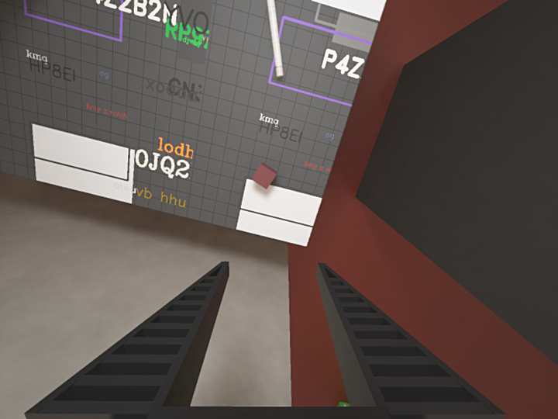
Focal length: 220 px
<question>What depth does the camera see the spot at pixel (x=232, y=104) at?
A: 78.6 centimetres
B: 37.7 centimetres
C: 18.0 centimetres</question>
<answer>B</answer>
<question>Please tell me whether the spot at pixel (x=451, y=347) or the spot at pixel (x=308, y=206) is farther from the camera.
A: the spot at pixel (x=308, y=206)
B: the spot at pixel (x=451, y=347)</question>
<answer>B</answer>
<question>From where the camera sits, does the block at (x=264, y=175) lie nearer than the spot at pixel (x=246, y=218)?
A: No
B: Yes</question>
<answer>B</answer>
